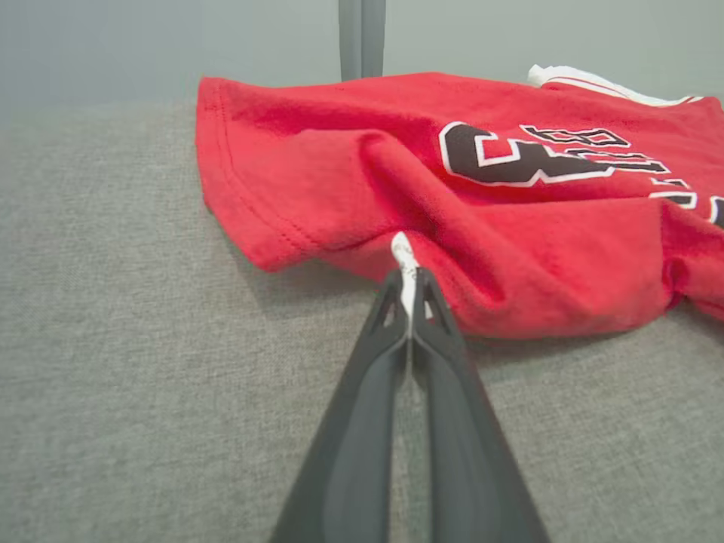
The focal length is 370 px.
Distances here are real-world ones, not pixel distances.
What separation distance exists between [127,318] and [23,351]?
3.3cm

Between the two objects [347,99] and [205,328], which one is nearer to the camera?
[205,328]

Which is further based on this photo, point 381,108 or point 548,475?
point 381,108

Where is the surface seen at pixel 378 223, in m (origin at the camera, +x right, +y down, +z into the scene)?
(0.006, -0.016, 0.121)

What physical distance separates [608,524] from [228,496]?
0.11m

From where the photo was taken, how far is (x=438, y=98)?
246mm

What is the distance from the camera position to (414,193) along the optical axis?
0.12 meters

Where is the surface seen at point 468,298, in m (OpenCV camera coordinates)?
(0.032, 0.008, 0.108)

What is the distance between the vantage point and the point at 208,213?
17.8 cm

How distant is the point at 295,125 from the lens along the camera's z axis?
220 mm

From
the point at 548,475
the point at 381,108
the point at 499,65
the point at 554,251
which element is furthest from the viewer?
the point at 499,65

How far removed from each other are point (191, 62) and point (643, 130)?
0.57m

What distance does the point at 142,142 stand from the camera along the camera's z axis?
0.735ft

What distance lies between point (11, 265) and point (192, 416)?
0.360 feet

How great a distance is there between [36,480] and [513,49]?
74.5 cm

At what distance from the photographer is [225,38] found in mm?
517

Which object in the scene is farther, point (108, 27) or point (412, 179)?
point (108, 27)

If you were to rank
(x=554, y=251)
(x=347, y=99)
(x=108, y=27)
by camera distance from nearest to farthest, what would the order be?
(x=554, y=251) < (x=347, y=99) < (x=108, y=27)

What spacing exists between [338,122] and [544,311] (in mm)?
156

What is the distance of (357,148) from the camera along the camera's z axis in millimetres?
127

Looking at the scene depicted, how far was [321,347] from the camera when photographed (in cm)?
13.3

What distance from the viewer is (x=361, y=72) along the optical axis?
58.7 centimetres

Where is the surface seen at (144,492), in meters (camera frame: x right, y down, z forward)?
(-0.060, 0.061, 0.106)
